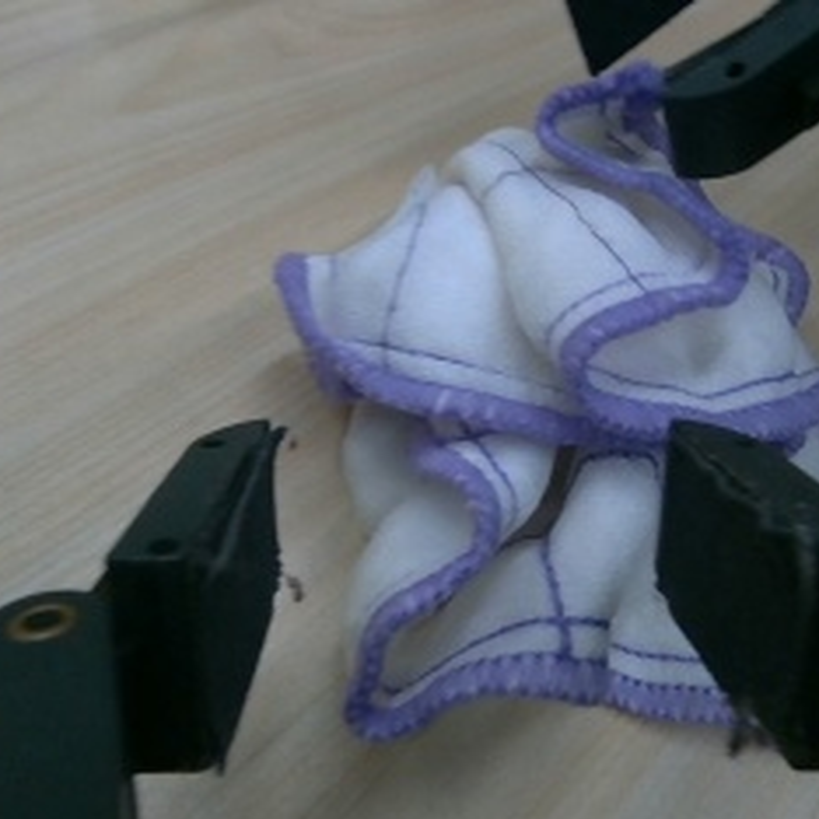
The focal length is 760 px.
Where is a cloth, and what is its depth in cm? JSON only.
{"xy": [554, 309], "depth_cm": 11.9}
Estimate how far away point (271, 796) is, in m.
0.12
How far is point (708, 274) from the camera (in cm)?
12.4
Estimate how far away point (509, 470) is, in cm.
12.1
